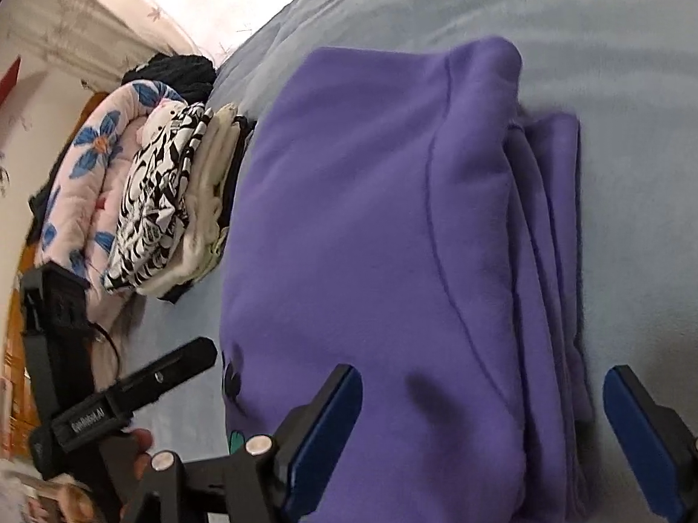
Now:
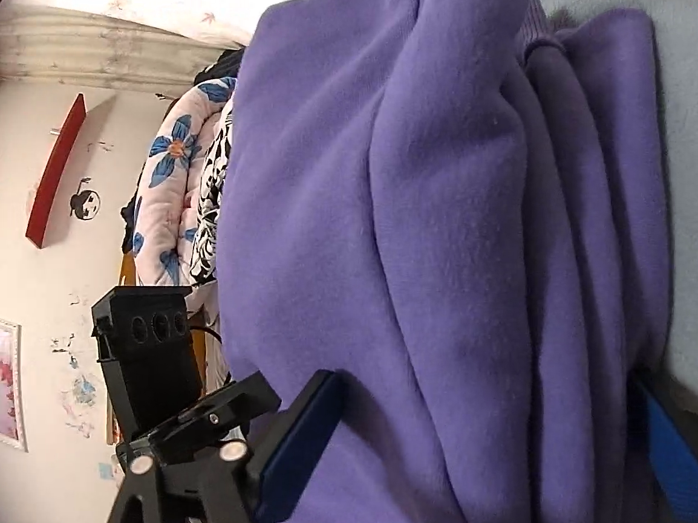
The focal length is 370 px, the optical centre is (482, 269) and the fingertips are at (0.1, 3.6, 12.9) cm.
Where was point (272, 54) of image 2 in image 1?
[325, 85]
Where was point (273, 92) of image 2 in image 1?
[321, 115]
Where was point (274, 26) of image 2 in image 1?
[326, 64]
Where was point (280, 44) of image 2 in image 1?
[334, 80]
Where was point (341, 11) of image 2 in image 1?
[385, 72]
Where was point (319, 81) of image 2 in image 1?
[365, 117]
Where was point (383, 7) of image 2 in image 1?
[419, 80]
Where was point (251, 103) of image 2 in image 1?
[302, 119]
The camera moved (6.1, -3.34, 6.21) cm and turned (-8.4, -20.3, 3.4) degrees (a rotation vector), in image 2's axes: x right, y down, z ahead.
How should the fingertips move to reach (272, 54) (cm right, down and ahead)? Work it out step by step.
Same point in image 1: (325, 85)
Lens distortion: too large to triangulate
Estimated depth ≈ 13.2 cm
Right of the camera ≈ -9.9 cm
Down from the camera ≈ -10.2 cm
Offset = (right, down, depth) - fingertips = (-9.9, -10.2, 13.2) - (0.1, 3.6, 12.9) = (-10.0, -13.8, 0.3) cm
Would closing now pinch that exact spot? no
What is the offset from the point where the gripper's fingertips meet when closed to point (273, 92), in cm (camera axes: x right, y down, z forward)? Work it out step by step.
Same point in image 1: (321, 115)
Lens distortion: too large to triangulate
Estimated depth ≈ 13.3 cm
Right of the camera ≈ -9.4 cm
Down from the camera ≈ -7.9 cm
Offset = (right, down, depth) - fingertips = (-9.4, -7.9, 13.3) - (0.1, 3.6, 12.9) = (-9.5, -11.5, 0.4) cm
Would closing now pinch that exact spot? no
